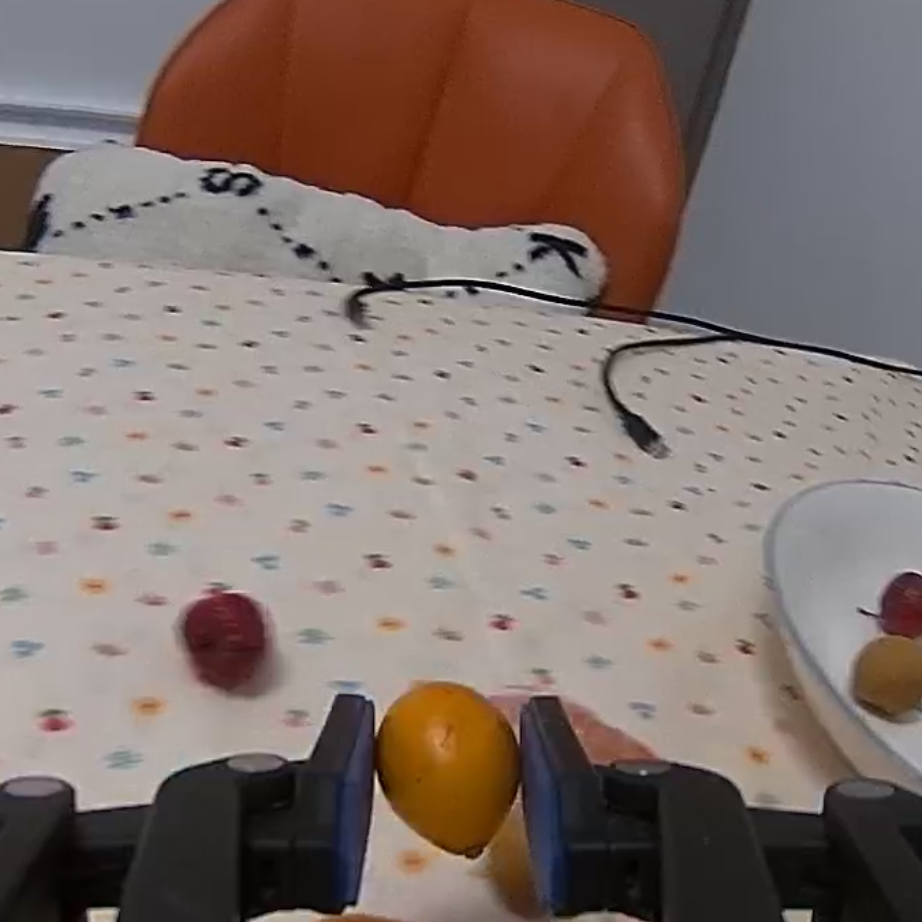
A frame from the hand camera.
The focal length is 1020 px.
Is the red fruit located at (224, 630) too wide to fit between gripper fingers opened all the way to 4 cm? Yes or no?
Answer: no
If we moved the red fruit located at (224, 630) instead of the camera, which way sideways would it need to go to be horizontally centred in the photo?
Answer: right
